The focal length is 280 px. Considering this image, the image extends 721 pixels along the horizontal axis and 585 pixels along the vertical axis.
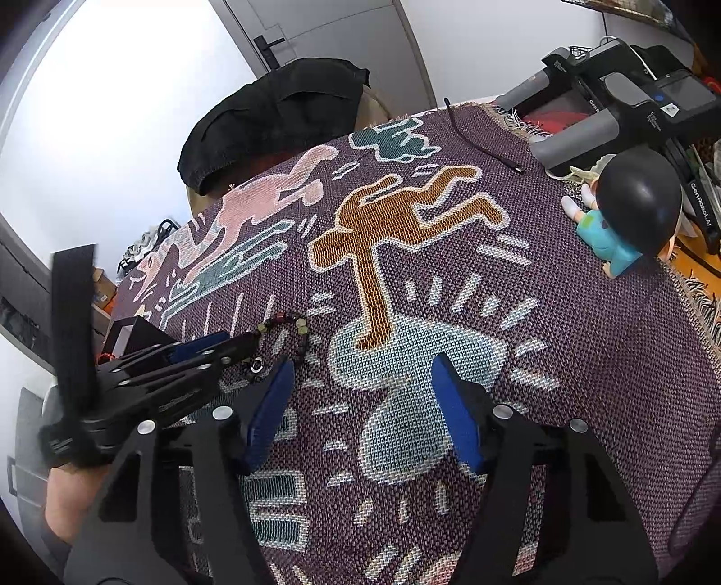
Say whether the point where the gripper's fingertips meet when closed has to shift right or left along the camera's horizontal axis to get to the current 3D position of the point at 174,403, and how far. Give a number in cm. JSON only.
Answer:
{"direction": "left", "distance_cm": 9.3}

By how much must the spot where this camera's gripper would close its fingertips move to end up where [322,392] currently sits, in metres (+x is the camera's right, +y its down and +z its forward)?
(-0.026, 0.032, 0.044)

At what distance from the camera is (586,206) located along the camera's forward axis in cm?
16.2

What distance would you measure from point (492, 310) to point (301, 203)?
0.257 meters

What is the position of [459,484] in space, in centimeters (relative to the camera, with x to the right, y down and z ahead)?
(5.0, 10.1, 11.0)

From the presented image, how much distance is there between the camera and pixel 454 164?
0.262 meters

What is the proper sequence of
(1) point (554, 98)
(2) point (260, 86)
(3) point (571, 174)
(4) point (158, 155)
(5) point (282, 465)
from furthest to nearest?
(4) point (158, 155) > (2) point (260, 86) > (1) point (554, 98) > (3) point (571, 174) > (5) point (282, 465)

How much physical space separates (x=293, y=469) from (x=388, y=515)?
68mm

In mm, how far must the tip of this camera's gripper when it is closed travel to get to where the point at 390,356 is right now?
45

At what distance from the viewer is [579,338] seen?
12.6 centimetres

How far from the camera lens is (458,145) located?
0.921ft

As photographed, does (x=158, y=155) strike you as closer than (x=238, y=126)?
No

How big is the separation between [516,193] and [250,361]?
26.9 cm

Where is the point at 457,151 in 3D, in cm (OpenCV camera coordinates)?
(10.9, -15.4, 27.3)

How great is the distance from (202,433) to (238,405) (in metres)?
0.018

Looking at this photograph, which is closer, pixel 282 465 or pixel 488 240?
pixel 282 465

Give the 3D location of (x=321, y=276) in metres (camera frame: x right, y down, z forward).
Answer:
(-0.034, -0.010, 0.237)

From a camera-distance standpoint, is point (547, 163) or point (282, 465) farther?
point (547, 163)

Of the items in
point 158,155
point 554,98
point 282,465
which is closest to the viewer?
point 282,465

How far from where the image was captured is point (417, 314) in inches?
7.07

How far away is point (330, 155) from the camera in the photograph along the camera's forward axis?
35.6cm

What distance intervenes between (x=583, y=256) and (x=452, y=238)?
10.6 cm

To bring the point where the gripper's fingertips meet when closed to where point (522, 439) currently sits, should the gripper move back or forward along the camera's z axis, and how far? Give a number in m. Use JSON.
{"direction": "back", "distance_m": 0.074}

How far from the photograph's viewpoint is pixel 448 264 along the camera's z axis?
19.5cm

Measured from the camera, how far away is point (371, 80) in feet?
4.080

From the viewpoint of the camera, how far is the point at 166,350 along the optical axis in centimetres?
18.1

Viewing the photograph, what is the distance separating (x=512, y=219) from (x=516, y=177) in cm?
6.0
